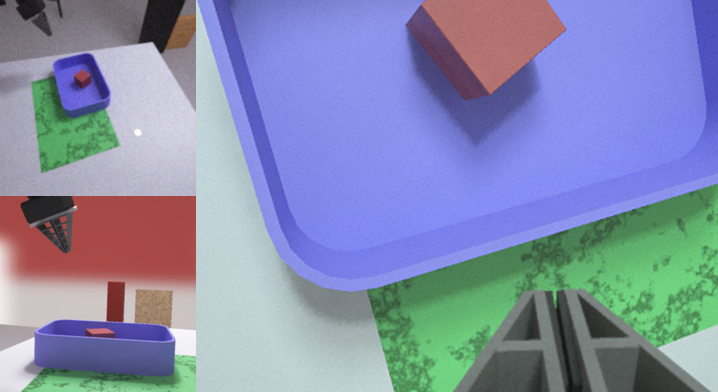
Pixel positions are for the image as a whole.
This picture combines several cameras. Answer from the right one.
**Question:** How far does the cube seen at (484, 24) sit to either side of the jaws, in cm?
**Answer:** 1.1 centimetres to the left

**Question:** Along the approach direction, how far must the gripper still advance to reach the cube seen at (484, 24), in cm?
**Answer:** approx. 17.8 centimetres

